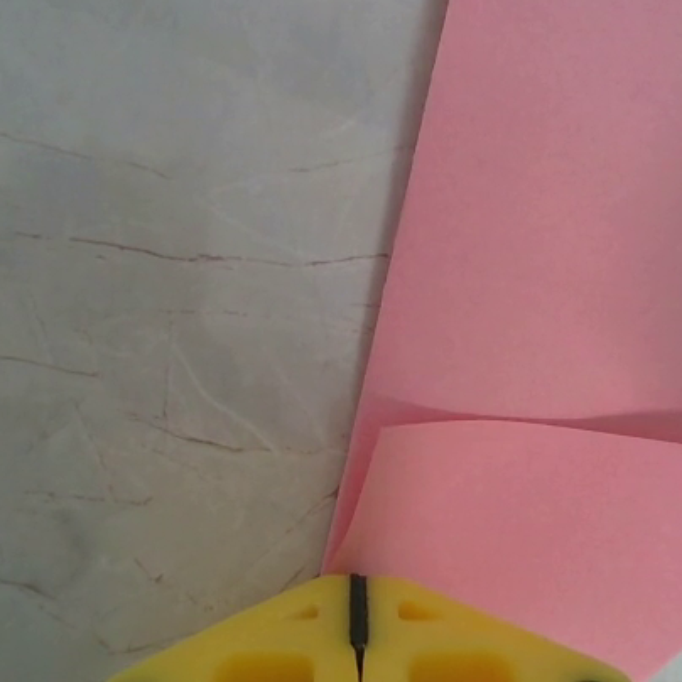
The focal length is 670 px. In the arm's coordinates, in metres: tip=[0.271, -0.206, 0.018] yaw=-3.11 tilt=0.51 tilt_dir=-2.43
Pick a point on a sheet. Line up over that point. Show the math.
Sheet: at (635, 260)
Where the gripper would land: (353, 606)
Error right in the picture ≈ 0.048 m
Error up in the picture ≈ 0.050 m
Picture right, in the arm's axes = (cos(yaw), sin(yaw)) = (cos(-3.11), sin(-3.11)) = (-1.000, -0.032)
Picture up, in the arm's axes = (-sin(yaw), cos(yaw)) = (0.032, -1.000)
Move = error right × picture right + error up × picture up = 0.048 × (-1.000, -0.032) + 0.050 × (0.032, -1.000) = (-0.046, -0.052) m
New position = tip + move = (0.271, -0.206) + (-0.046, -0.052) = (0.225, -0.258) m
Length of the move = √((-0.046)² + (-0.052)²) = 0.069 m
Lined up already (within 0.02 m)? 0.069 ≥ 0.02, so no
